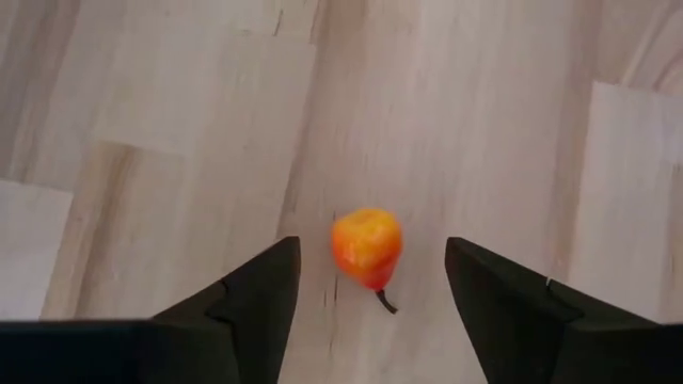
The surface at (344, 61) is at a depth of 16.4 centimeters.
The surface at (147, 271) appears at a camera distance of 14.9 centimeters.
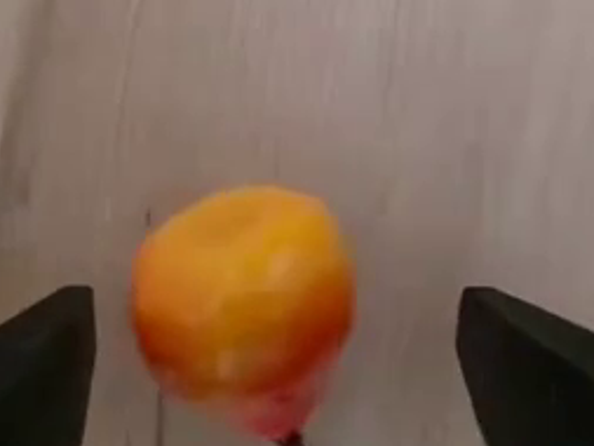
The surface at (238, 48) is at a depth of 11.3 centimeters.
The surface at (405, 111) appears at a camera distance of 11.8 centimeters.
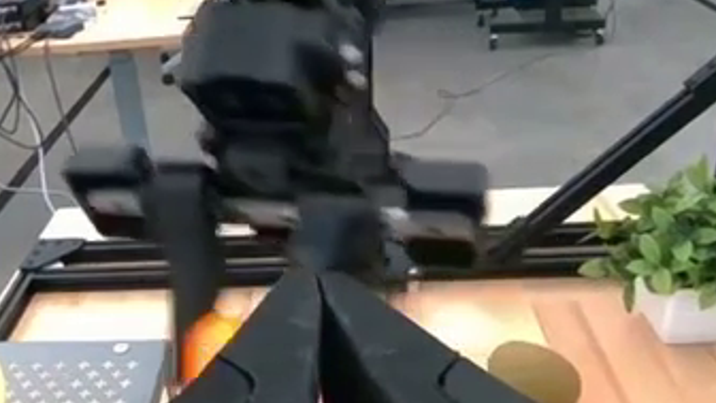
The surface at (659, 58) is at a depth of 375.9 centimeters.
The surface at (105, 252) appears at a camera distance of 77.2 centimeters.
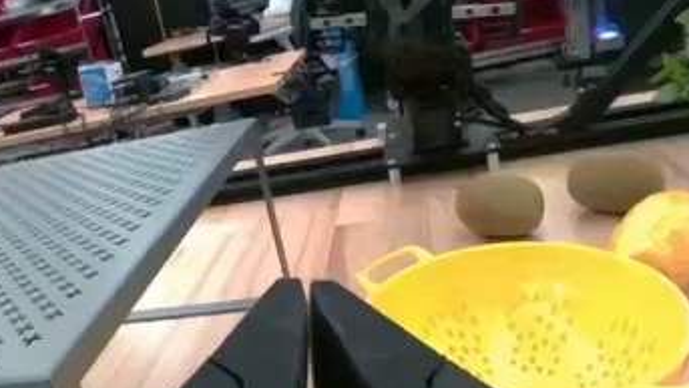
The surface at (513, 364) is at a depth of 35.0 centimeters.
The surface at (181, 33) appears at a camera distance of 475.5 centimeters.
